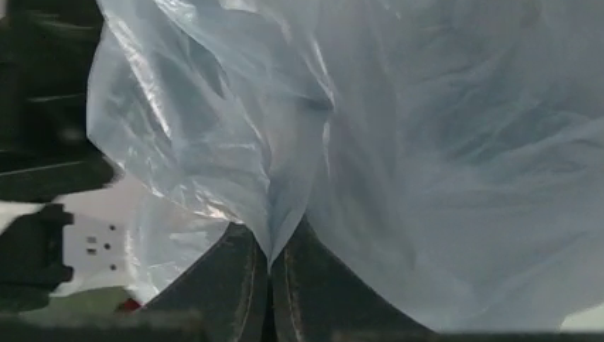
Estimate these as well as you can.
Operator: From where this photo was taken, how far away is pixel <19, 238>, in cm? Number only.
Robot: 47.0
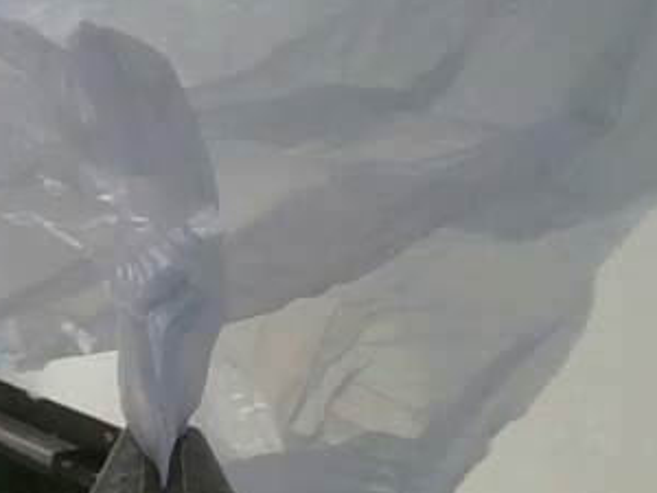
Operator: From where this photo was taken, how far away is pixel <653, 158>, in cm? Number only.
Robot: 31.9
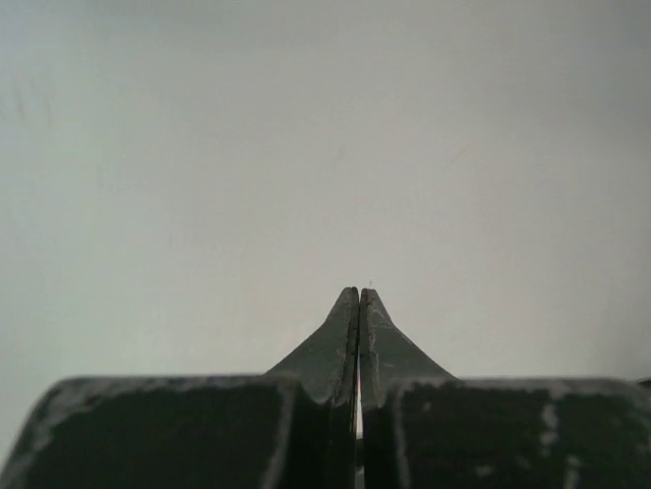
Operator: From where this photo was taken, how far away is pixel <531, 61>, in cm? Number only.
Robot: 36.6
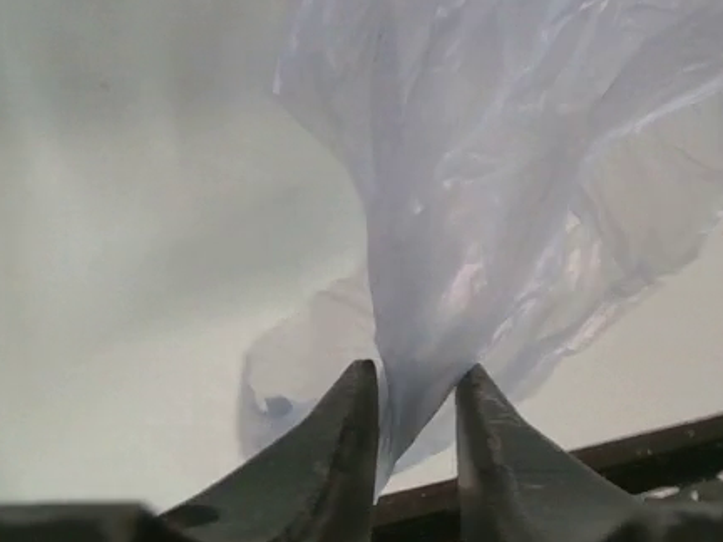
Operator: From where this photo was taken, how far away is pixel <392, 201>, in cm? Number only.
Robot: 26.0
